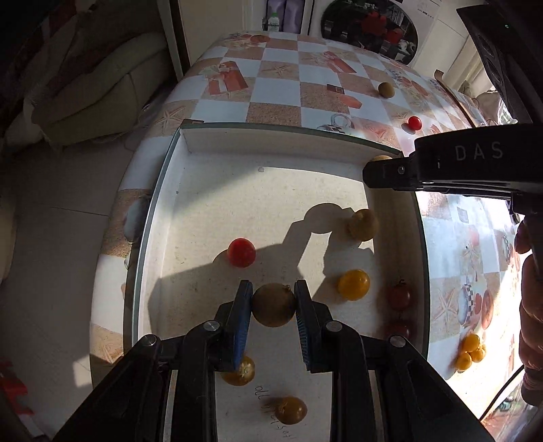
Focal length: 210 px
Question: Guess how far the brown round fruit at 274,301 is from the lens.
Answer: The depth is 10.2 cm.

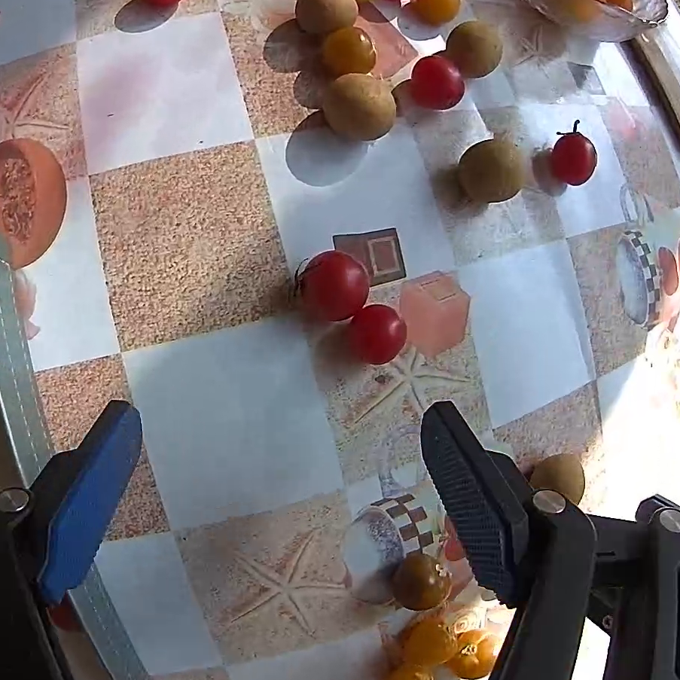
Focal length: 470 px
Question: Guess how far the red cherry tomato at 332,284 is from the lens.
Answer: The depth is 14.5 cm.

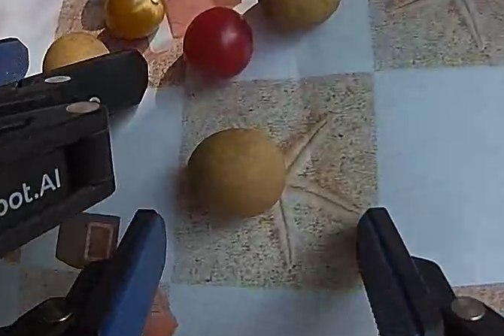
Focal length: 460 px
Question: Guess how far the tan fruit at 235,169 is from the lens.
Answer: The depth is 11.8 cm.

